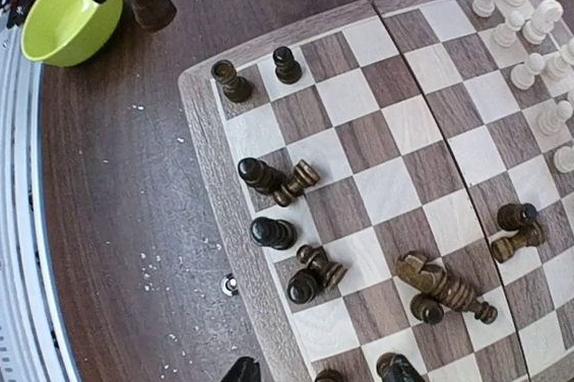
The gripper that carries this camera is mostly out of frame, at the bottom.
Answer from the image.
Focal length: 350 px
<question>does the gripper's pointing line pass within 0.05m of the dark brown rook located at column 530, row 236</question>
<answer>no</answer>
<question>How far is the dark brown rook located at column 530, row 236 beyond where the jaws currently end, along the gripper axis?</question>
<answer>Estimated 7.7cm.</answer>
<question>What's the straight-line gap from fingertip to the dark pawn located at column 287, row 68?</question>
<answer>approx 16.1cm</answer>
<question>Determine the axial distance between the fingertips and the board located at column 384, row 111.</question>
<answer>Approximately 13.7cm.</answer>
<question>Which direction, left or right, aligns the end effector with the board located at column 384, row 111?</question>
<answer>The answer is right.</answer>
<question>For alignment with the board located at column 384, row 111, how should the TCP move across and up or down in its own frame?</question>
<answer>You'd move 3.8cm right and 4.9cm up.</answer>
